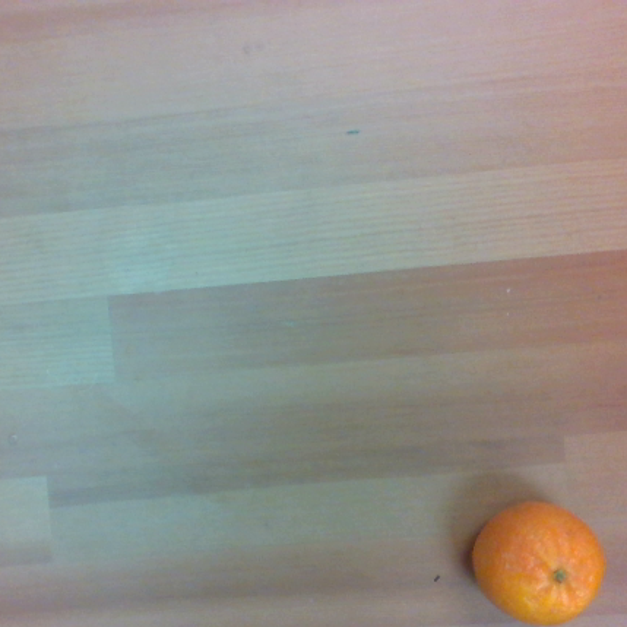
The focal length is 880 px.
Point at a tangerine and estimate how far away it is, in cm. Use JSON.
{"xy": [538, 561], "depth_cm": 38.5}
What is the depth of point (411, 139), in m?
0.428
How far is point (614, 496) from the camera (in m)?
0.427
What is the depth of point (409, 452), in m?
0.430
